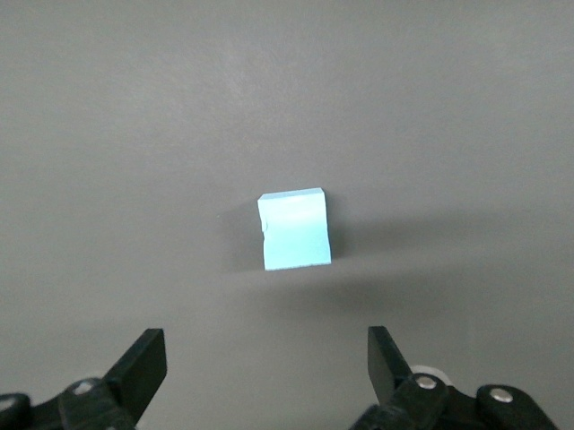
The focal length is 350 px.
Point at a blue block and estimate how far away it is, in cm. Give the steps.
Pixel: (294, 231)
Opposite edges: (263, 232), (327, 225)
Apparent span = sqrt((327 - 263)**2 + (232 - 225)**2) = 64 px
Real span ~ 5.3 cm
Depth = focal length * real span / apparent span = 350 * 5.3 / 64 = 29.0 cm
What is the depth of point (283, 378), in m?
0.382
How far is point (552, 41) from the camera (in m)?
0.323
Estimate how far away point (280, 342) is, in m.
0.375
